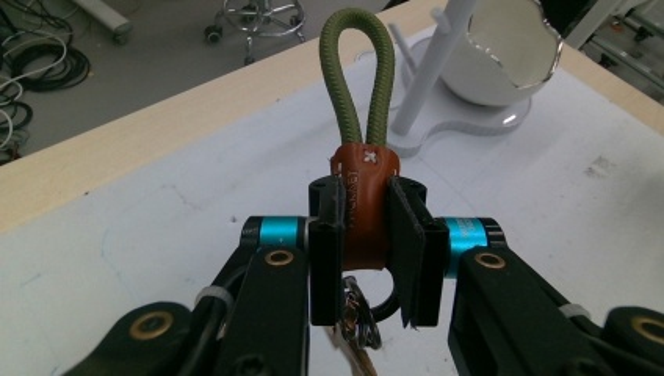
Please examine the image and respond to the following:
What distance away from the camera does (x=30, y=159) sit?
1.004 feet

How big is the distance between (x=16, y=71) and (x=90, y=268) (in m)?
1.281

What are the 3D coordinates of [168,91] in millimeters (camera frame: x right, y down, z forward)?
(-574, -337, 1185)

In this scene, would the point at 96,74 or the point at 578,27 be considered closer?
the point at 96,74

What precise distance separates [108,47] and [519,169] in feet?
4.705

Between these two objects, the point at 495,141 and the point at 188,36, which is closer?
the point at 495,141

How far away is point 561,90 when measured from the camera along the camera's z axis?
47.7 centimetres

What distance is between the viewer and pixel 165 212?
0.930ft

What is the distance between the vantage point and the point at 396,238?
92 mm

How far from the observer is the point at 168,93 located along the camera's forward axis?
3.868ft

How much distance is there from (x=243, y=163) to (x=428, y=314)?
26.9 cm

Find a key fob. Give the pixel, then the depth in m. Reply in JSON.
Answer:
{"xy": [364, 204], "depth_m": 0.099}

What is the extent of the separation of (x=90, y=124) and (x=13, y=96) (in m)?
0.246

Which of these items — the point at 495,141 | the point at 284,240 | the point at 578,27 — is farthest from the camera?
the point at 578,27

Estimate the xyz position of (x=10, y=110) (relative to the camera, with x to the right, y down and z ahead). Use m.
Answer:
(-0.979, -0.235, 1.027)

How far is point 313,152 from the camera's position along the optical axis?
0.343 meters

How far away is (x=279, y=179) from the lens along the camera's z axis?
32.0 cm

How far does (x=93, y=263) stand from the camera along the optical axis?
253 millimetres
